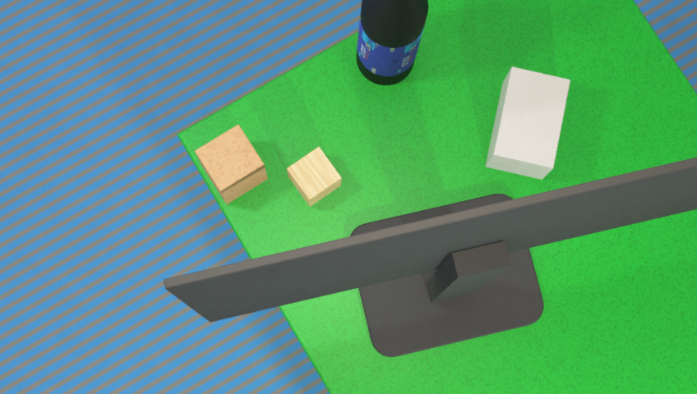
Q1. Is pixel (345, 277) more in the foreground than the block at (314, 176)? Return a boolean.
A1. true

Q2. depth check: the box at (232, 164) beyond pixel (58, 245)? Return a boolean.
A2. false

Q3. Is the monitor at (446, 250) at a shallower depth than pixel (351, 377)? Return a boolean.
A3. true

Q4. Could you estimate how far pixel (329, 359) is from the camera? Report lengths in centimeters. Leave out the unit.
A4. 133

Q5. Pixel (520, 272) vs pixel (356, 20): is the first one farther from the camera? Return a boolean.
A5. false

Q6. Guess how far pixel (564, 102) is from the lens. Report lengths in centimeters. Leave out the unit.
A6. 132

